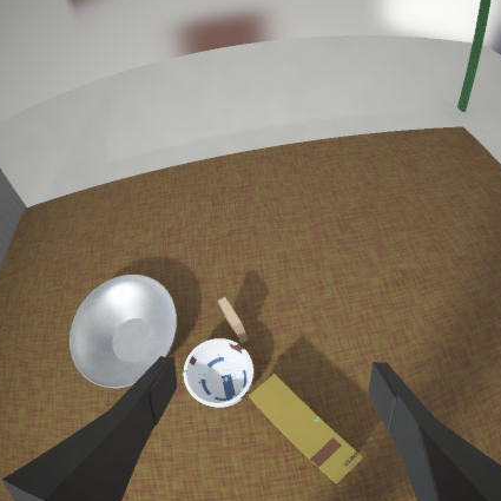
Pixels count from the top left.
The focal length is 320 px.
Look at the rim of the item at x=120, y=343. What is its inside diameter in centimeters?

21.7

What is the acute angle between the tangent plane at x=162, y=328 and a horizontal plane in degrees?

32

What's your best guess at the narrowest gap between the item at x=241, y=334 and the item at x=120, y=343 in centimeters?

7.7

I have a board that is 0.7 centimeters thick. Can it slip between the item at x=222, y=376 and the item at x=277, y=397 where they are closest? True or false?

True

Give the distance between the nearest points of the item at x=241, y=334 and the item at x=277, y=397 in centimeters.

9.7

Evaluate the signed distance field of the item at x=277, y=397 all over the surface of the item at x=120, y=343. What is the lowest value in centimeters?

15.0

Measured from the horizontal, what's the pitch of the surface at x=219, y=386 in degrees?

0

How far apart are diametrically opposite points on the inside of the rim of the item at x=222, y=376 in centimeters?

10.0

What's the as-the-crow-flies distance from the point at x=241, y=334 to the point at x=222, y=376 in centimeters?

8.0

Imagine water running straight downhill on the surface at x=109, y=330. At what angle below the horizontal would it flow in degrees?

28

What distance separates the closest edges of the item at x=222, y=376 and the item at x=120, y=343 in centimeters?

3.3

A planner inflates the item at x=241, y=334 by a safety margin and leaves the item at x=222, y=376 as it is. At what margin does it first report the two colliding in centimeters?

1.7

